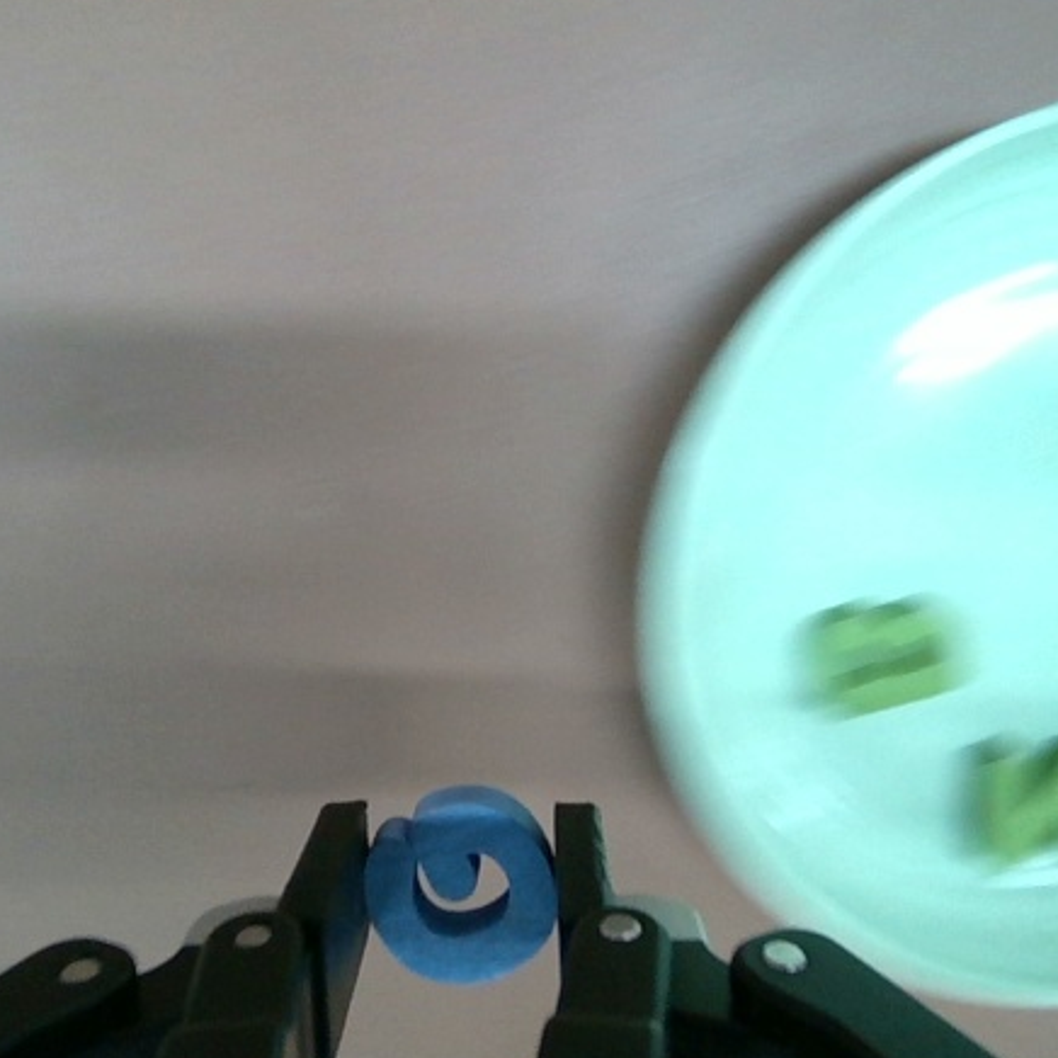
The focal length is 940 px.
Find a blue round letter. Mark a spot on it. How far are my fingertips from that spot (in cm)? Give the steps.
Where the fingertips would meet: at (458, 853), depth ≈ 16.4 cm
Blue round letter: at (457, 889), depth ≈ 15.0 cm
Forward = object depth - fingertip depth = 15.0 - 16.4 = -1.4 cm
Right of the fingertips ≈ 0.1 cm
Down from the fingertips ≈ 0.1 cm
Total distance = √(forward² + right² + down²) = √((-1.4)² + 0.1² + 0.1²) = 1.4 cm
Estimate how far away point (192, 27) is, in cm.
19.3
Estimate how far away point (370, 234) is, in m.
0.20
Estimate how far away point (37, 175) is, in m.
0.20
